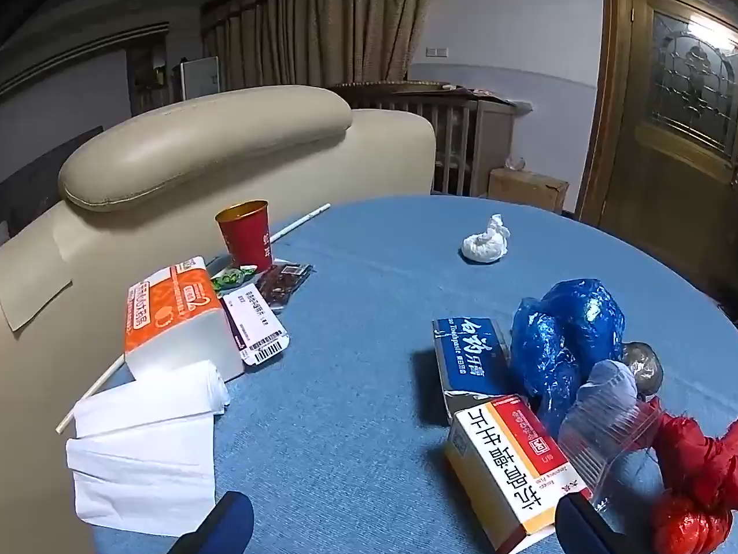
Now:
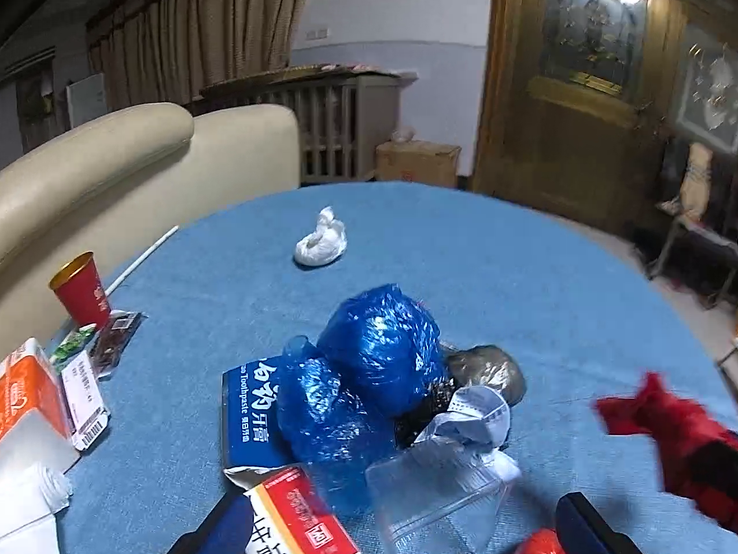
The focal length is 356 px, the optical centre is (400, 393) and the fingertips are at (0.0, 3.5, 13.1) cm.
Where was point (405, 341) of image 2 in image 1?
[610, 322]
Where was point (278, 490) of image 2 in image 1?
[504, 408]
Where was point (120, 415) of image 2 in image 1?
[294, 345]
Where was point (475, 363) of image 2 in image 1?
[634, 353]
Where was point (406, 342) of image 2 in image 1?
[610, 323]
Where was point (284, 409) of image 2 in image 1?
[522, 348]
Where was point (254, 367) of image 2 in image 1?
[460, 321]
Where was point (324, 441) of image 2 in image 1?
[553, 379]
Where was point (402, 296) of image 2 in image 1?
[606, 291]
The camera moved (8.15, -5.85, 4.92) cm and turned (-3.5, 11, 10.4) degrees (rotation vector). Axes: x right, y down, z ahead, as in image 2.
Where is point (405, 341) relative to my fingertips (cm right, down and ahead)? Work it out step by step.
Match in image 1: (610, 322)
Lens distortion: too large to triangulate
Estimated depth: about 17.2 cm
Right of the camera = (x - centre x) * depth / focal length = (405 - 400) * 17.2 / 356 = 0.2 cm
Down from the camera = (y - centre y) * depth / focal length = (341 - 393) * 17.2 / 356 = -2.5 cm
Offset = (right, down, depth) - fingertips = (0.2, -2.5, 17.2) - (0.0, 3.5, 13.1) = (0.2, -6.0, 4.1) cm
Would closing now pinch that exact spot? no
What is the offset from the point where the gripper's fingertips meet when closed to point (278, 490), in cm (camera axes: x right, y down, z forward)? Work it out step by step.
Match in image 1: (504, 408)
Lens distortion: too large to triangulate
Estimated depth: about 16.4 cm
Right of the camera: about -6.0 cm
Down from the camera: about 4.8 cm
Offset = (right, down, depth) - fingertips = (-6.0, 4.8, 16.4) - (0.0, 3.5, 13.1) = (-6.0, 1.3, 3.3) cm
Would closing now pinch that exact spot? no
